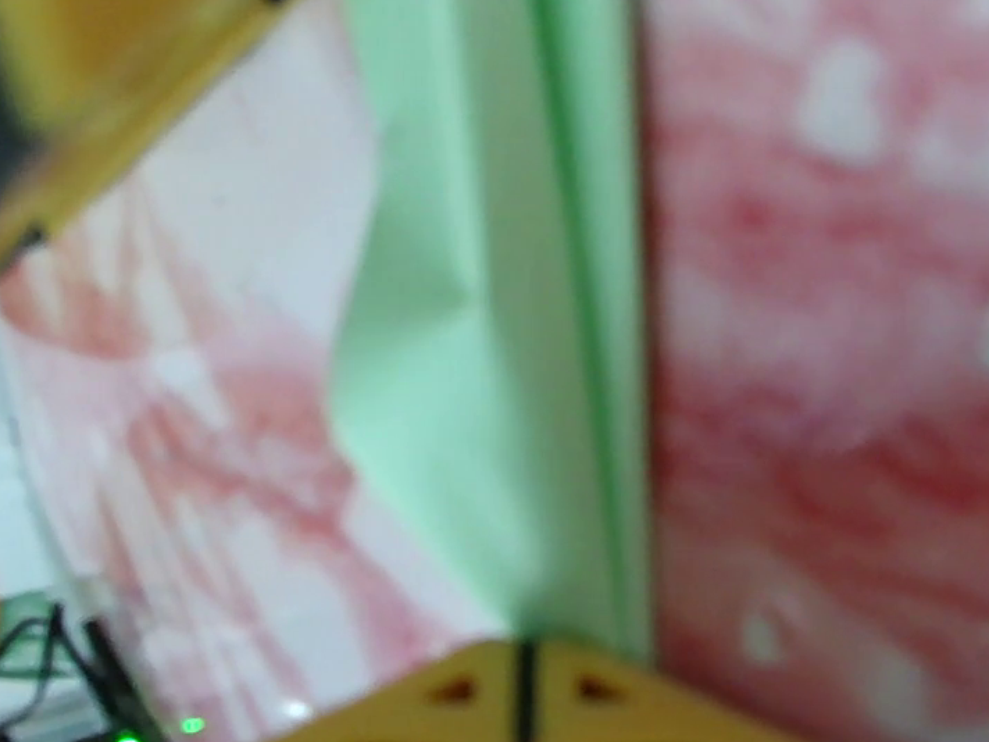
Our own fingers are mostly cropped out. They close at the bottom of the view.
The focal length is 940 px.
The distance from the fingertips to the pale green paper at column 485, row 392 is 3.6 cm.
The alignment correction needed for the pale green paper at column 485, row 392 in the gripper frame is 0.7 cm to the left and 3.4 cm up.
